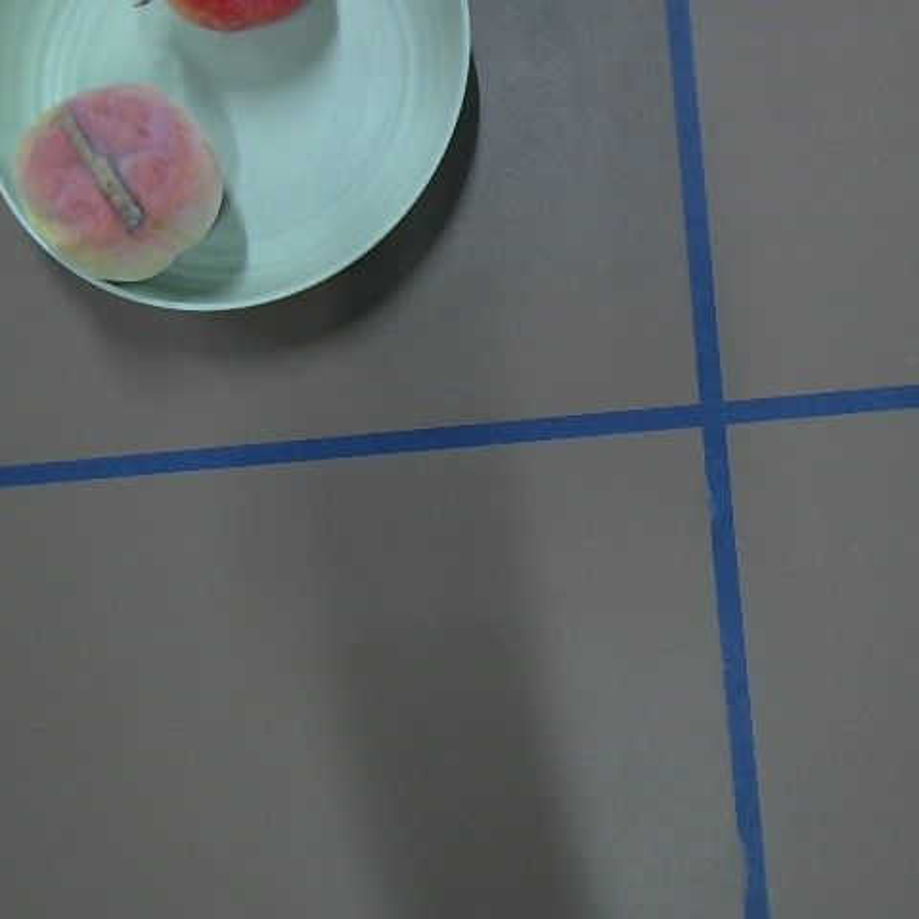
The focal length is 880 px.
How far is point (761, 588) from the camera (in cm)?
38.4
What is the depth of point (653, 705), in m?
0.388
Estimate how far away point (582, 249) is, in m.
0.398
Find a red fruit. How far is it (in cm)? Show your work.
Pixel: (119, 180)
Edges: (45, 238), (192, 122)
Apparent span = √((192 − 45)² + (238 − 122)²) = 187 px
True span ≈ 7.5 cm
Distance from the camera = focal length × true span / apparent span = 880 × 7.5 / 187 = 35.3 cm
